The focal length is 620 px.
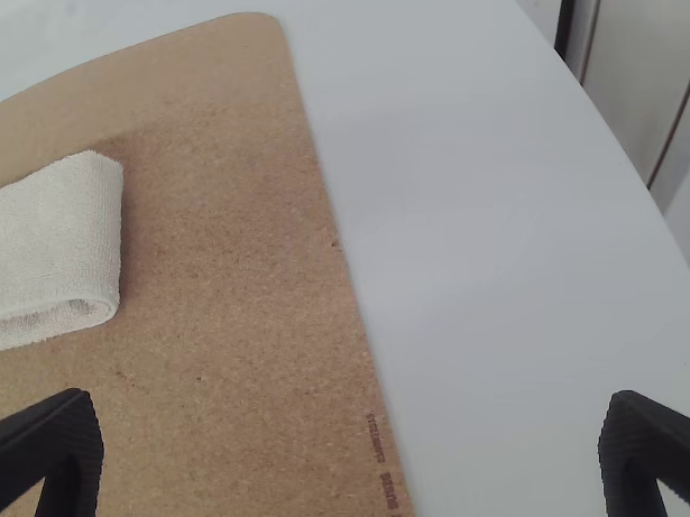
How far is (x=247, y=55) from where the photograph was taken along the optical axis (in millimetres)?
414

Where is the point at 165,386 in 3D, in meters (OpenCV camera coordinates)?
(-0.090, 0.064, 0.293)

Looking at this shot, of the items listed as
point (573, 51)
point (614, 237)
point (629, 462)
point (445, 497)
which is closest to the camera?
point (629, 462)

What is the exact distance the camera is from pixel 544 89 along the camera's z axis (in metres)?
0.37

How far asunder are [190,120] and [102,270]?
0.12m

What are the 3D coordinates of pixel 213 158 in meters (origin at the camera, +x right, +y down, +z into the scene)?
(-0.080, -0.061, 0.366)

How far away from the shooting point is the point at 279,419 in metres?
0.28

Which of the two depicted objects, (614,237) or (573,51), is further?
(573,51)

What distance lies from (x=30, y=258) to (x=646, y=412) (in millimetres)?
322

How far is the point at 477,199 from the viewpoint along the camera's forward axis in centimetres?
33.2

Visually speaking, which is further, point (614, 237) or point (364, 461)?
point (614, 237)

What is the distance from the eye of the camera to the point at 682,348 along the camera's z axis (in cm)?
27.3

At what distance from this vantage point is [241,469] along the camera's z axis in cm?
26.7

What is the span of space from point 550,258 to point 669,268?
0.07 meters

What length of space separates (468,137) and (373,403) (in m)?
0.17

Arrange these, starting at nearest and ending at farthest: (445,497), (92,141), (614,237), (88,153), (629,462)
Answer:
(629,462) < (445,497) < (614,237) < (88,153) < (92,141)

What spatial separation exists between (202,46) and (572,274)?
12.09 inches

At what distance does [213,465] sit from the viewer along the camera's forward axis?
0.27 m

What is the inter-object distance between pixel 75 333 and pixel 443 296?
7.90 inches

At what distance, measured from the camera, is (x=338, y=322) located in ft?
0.99

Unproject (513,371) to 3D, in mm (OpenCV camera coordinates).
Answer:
(79, 53, 280)

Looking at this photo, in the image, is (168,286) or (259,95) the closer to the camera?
(168,286)

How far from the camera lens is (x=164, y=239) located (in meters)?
0.34
